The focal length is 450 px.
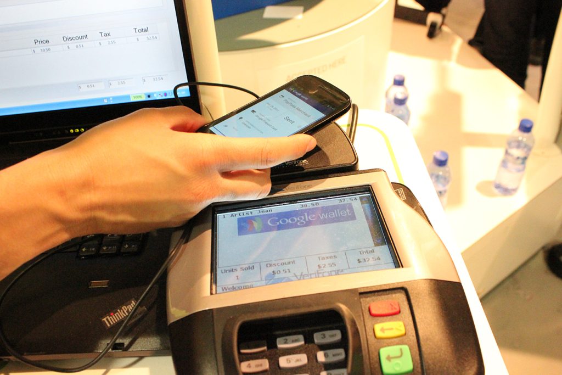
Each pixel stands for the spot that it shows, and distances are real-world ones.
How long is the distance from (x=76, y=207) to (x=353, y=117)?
328mm

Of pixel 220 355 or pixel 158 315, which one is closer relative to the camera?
pixel 220 355

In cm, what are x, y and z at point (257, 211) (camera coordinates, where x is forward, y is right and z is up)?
(42, -2, -2)

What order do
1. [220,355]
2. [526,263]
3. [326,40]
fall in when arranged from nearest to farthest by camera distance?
[220,355] → [326,40] → [526,263]

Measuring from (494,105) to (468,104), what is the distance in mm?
56

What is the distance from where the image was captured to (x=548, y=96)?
2.77ft

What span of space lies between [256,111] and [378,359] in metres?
0.28

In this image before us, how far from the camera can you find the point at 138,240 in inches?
18.0

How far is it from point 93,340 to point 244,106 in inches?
10.7

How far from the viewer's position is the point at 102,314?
0.41 meters

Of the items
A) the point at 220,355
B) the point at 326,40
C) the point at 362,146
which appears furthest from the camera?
the point at 326,40

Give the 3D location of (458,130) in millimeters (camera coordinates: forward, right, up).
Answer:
(1007, 397, 128)

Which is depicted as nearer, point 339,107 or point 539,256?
point 339,107

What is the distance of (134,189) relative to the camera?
0.40m

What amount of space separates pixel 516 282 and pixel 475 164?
30 cm

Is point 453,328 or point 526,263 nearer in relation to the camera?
point 453,328

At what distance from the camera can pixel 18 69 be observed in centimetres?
47

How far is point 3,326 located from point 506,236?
0.84 m

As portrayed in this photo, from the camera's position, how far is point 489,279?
37.4 inches

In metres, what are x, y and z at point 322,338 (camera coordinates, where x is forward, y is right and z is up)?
(0.34, 0.03, -0.11)

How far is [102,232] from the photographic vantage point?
0.42m

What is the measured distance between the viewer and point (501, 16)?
1368mm

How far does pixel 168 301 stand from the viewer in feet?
1.24
